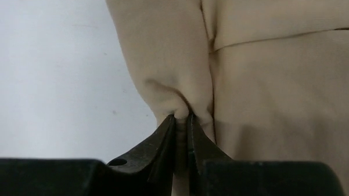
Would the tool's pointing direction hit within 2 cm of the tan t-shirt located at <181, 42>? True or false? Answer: False.
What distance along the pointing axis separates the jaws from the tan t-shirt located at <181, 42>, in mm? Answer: 24 mm from the fingertips.
